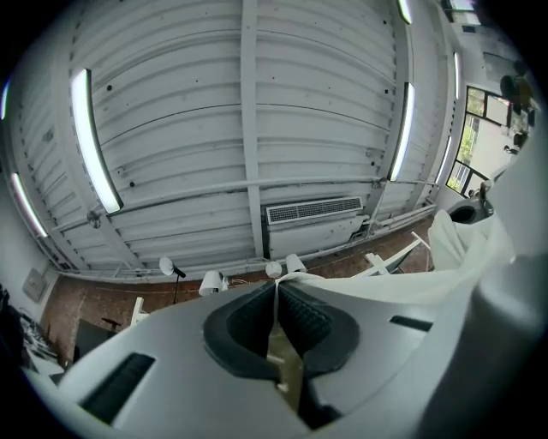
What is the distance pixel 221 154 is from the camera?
103.3cm

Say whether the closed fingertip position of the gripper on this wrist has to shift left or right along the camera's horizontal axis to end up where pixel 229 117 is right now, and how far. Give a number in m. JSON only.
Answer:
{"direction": "left", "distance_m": 0.382}

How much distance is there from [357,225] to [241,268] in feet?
5.432

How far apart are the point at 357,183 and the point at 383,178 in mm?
469

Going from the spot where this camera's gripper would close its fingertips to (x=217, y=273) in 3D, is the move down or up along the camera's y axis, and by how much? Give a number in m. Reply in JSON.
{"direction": "down", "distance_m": 0.376}

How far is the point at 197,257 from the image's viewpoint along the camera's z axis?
1.679 metres

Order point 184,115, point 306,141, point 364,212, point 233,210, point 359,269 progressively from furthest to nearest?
point 364,212 → point 359,269 → point 233,210 → point 306,141 → point 184,115

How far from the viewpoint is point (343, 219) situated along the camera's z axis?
1.536 metres

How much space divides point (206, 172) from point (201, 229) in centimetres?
69.9

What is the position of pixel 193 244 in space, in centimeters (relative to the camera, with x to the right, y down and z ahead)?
(-106.6, 33.9, 153.1)

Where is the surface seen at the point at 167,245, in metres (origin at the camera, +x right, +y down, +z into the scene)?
(-1.436, 0.355, 1.423)

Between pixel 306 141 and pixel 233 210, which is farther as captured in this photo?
pixel 233 210

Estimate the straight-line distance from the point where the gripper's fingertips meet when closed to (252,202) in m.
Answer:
1.113

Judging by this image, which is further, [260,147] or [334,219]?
[334,219]

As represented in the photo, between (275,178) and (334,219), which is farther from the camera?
(334,219)

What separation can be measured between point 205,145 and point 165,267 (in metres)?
1.071

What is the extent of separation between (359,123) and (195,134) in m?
1.678

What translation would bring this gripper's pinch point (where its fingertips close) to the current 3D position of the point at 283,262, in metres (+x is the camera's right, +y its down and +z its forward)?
(0.104, 0.478, 1.415)

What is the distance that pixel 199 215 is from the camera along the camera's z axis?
131.9cm

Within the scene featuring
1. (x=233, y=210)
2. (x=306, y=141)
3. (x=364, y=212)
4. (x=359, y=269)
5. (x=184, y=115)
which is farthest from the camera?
(x=364, y=212)

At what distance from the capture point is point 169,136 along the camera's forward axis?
799mm

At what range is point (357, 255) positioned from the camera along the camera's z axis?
5.743 ft

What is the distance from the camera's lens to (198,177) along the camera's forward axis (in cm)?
108.9

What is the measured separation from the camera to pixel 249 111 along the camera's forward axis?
2.521ft

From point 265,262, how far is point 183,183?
1254 millimetres

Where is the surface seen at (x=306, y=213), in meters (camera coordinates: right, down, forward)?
(0.328, -0.055, 1.324)

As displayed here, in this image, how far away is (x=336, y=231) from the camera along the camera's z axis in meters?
1.578
